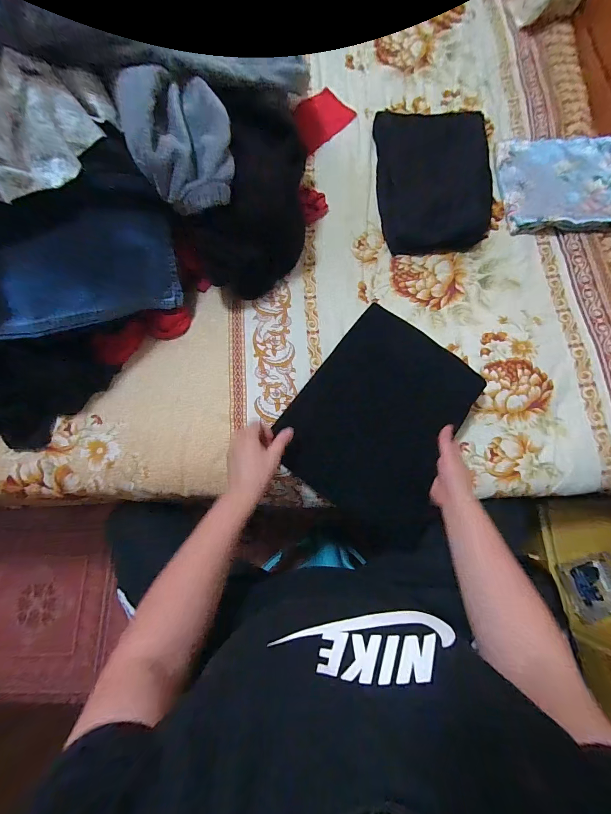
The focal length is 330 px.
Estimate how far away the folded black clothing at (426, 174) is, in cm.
68.4
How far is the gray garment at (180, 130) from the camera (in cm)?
47.5
